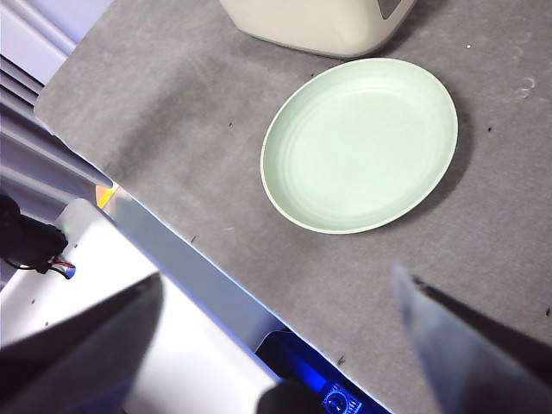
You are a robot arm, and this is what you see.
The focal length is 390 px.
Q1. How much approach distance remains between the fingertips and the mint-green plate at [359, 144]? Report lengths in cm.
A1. 29.0cm

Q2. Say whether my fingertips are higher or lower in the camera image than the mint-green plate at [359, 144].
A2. lower

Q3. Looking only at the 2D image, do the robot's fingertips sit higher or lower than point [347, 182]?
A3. lower

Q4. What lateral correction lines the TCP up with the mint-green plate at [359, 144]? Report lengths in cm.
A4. right by 8.1cm

